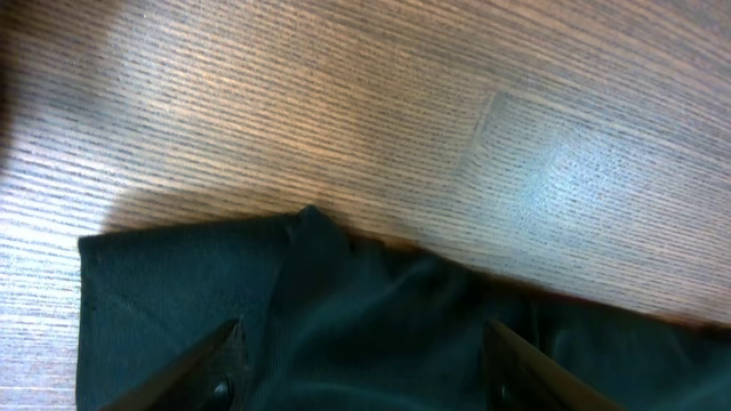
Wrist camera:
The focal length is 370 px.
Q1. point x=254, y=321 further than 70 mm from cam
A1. yes

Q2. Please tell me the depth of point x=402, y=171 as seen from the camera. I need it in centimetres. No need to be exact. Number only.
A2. 14

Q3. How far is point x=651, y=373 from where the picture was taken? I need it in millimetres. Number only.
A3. 197

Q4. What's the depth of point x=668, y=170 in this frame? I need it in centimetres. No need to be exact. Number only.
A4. 17

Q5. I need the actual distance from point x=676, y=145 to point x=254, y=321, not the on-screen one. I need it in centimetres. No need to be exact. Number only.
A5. 20

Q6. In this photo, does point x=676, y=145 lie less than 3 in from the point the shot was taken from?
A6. no

